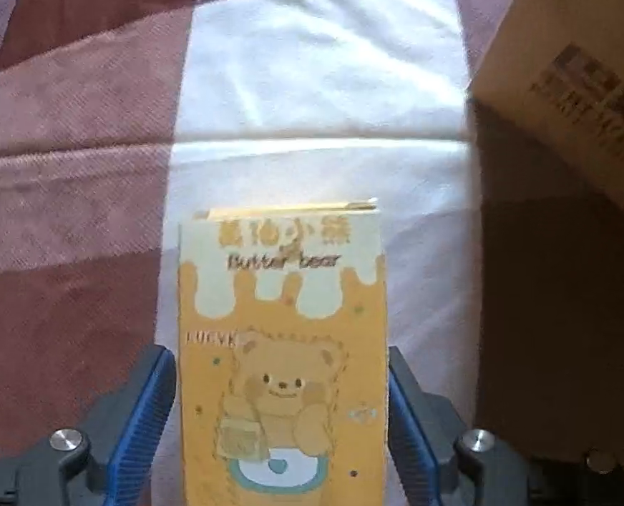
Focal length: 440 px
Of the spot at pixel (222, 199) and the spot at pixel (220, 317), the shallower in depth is the spot at pixel (220, 317).
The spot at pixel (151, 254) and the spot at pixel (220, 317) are 6 centimetres apart.
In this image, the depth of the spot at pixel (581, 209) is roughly 14 centimetres.
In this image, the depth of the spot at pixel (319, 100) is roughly 15 centimetres.
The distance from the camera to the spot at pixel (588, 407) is 13 centimetres.
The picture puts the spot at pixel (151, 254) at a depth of 14 centimetres.
